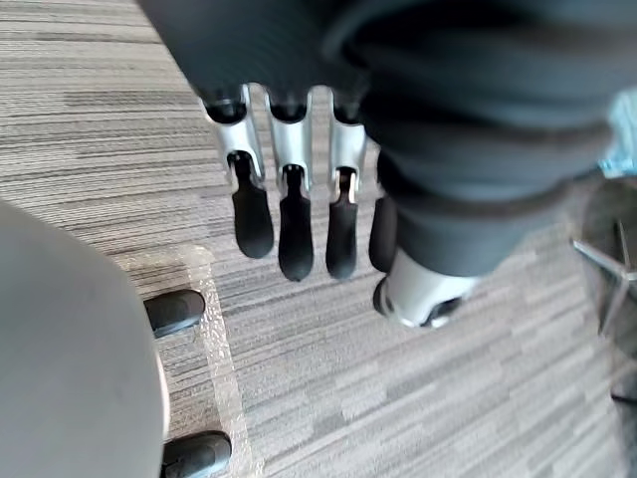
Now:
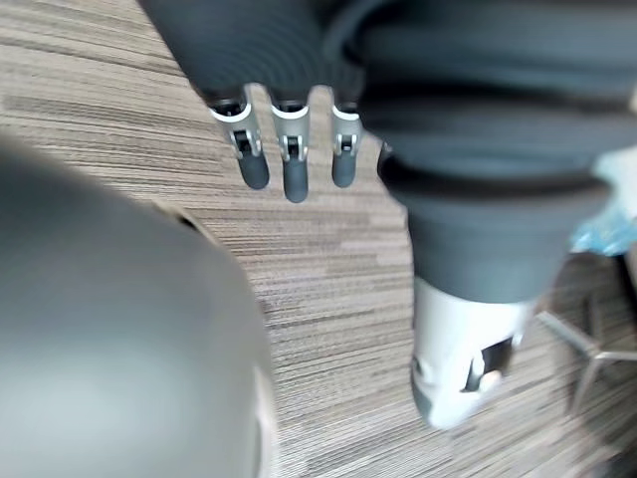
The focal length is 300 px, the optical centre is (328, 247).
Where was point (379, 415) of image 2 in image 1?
[439, 350]
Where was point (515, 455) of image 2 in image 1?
[556, 372]
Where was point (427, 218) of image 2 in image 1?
on the gripper
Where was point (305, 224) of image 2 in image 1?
hidden
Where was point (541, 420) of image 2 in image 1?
[578, 341]
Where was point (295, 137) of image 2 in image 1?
moved
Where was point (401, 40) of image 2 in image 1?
on the gripper
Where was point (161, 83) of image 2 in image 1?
hidden
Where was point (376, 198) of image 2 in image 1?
hidden
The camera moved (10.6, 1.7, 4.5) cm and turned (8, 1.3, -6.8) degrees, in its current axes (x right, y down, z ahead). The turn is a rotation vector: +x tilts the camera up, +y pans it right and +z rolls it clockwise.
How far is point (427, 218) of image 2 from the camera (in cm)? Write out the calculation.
In image 1: it moves with the camera, so can't triangulate
Depth ~ 6.6 cm
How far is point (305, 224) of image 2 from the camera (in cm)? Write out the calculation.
In image 1: hidden, so can't triangulate
Depth ~ 67.0 cm
